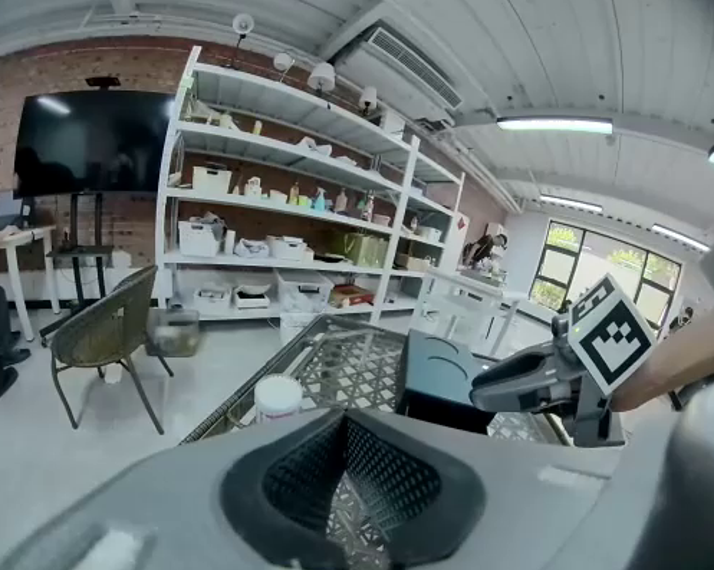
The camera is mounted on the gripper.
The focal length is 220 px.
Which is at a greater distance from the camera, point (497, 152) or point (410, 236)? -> My answer is point (497, 152).
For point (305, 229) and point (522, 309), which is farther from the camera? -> I'd go with point (522, 309).
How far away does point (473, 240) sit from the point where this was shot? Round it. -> 4.6 m, roughly.
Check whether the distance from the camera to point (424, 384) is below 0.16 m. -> no
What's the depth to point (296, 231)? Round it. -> Its depth is about 2.2 m.
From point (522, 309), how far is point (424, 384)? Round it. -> Close to 6.4 m.
